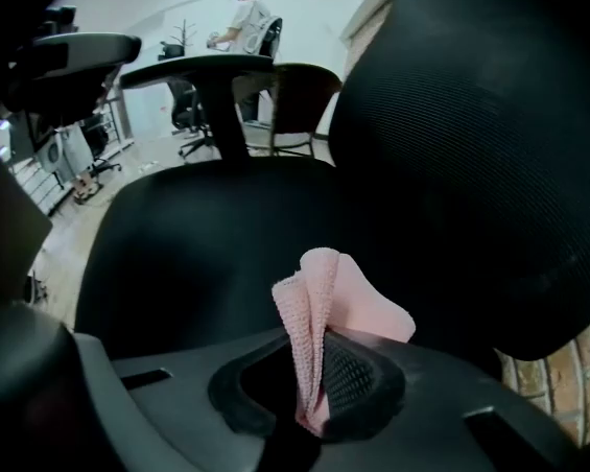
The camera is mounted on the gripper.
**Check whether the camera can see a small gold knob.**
nope

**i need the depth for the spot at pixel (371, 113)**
It's 199 millimeters away.

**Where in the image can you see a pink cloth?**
(325, 302)

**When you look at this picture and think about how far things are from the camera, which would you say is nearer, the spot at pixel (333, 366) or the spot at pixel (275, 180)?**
The spot at pixel (333, 366) is nearer the lens.

